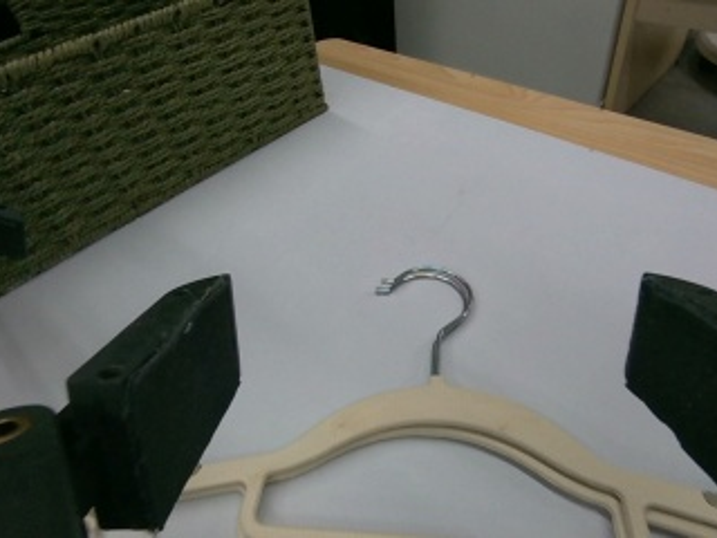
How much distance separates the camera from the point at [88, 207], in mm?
338 millimetres, roughly.

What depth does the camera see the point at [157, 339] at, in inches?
Its depth is about 2.9 inches.

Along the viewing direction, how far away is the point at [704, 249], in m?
I'd say 0.266 metres.

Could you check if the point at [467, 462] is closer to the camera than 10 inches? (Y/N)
Y

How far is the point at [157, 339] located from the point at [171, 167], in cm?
Close to 32.3 centimetres.

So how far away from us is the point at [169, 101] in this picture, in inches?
Estimated at 13.5 inches.

